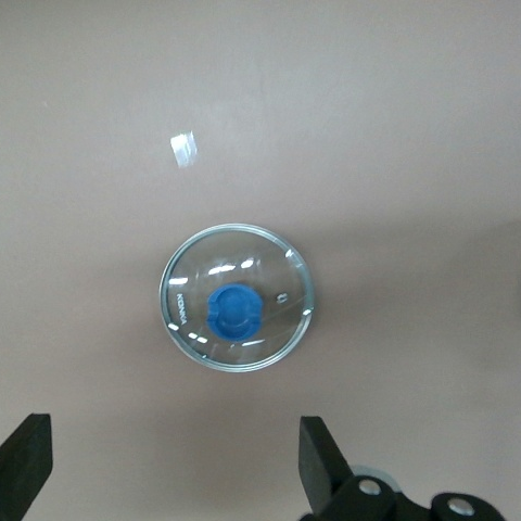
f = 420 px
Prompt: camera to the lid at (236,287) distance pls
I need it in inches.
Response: In this image, the depth of the lid at (236,287) is roughly 17.3 inches.

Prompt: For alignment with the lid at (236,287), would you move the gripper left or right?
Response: Measured against the claw, the lid at (236,287) lies right.

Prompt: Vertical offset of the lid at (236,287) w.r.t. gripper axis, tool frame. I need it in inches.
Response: Relative to where the jaws point in the wrist view, the lid at (236,287) is 0.6 inches up.

